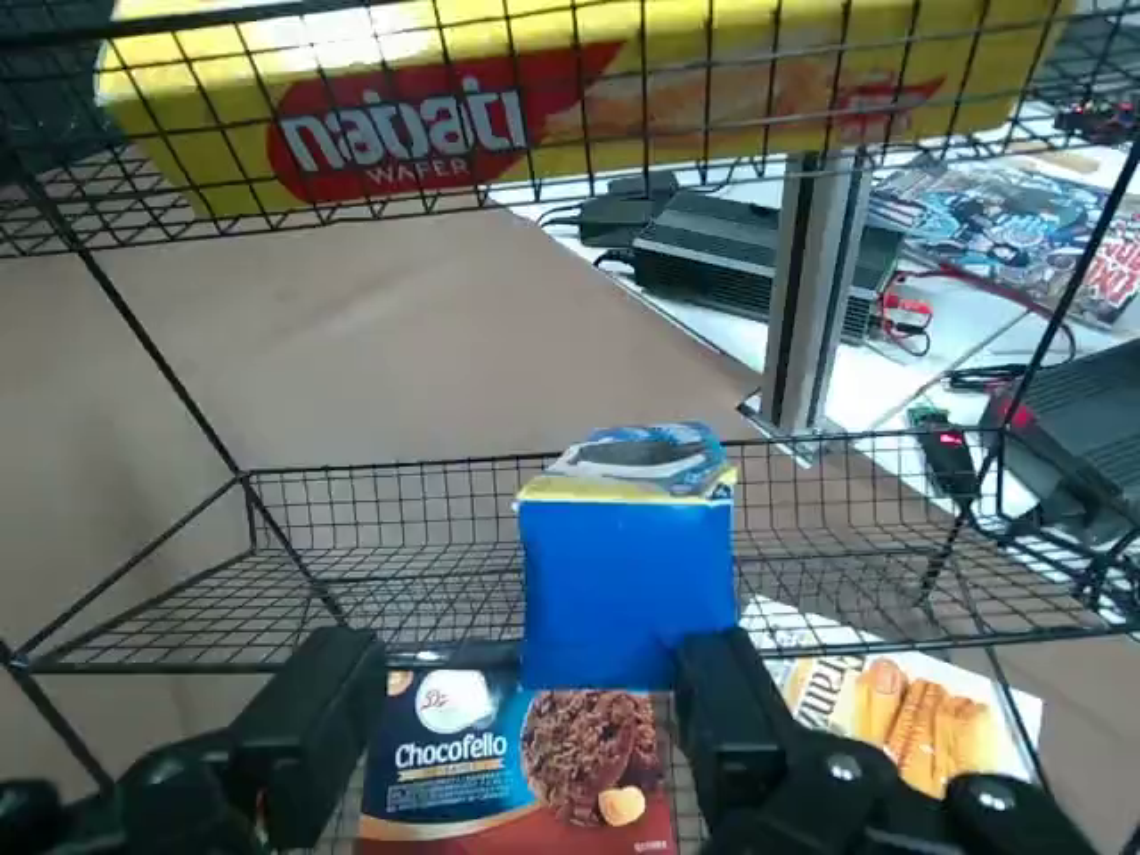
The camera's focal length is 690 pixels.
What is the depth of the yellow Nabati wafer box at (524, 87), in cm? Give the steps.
Real size ≈ 19.0 cm
Edge pixels: (121, 128), (1059, 34)
Size in pixels = √((1059 - 121)² + (128 - 34)²) = 943 px
Distance = focal length × real size / size in pixels = 690 × 19.0 / 943 = 13.9 cm
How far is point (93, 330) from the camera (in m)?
0.795
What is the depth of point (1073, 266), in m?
0.672
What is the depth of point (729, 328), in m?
0.682
